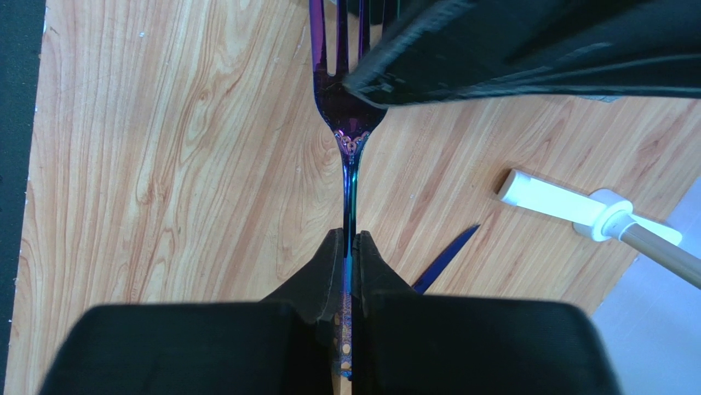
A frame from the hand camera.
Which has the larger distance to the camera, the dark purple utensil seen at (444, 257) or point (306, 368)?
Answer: dark purple utensil seen at (444, 257)
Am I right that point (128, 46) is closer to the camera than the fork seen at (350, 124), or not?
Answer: no
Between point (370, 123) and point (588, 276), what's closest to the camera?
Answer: point (370, 123)
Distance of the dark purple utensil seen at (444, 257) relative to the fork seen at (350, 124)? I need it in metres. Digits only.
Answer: 0.263
